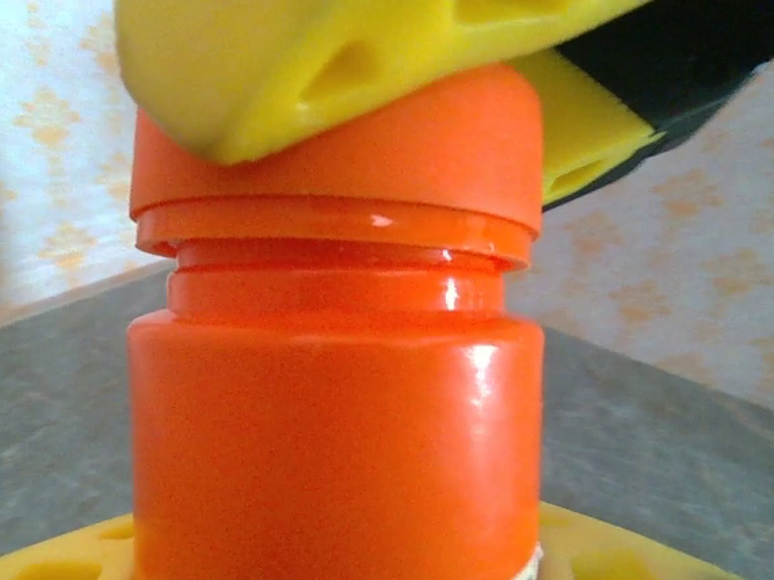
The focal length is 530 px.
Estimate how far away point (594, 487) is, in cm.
37.9
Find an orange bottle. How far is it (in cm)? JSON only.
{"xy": [334, 461], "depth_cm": 5.0}
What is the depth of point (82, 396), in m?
0.40
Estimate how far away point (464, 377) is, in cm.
5.2
